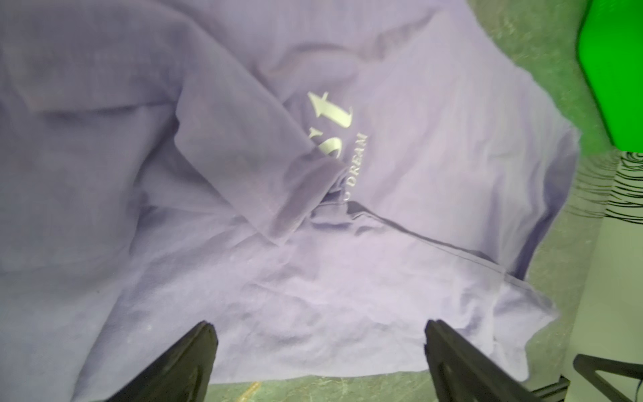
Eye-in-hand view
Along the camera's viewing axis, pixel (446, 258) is 26.7 cm out.
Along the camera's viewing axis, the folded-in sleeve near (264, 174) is 16.3 cm out.
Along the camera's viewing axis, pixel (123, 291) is 13.6 cm out.
